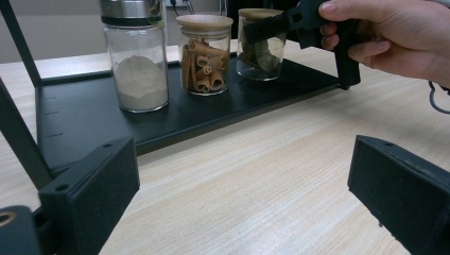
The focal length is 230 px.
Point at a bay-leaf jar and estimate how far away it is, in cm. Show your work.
Position in the image: (260, 45)
Edges: (238, 43), (284, 45)
Span in pixels = sqrt((284 - 238)^2 + (45 - 43)^2) = 46 px
Physical span ≈ 6.5 cm
Depth = focal length * physical span / span in pixels = 230 * 6.5 / 46 = 32.5 cm
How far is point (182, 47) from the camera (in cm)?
28.5
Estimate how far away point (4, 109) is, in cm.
12.2
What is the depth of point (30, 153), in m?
0.137
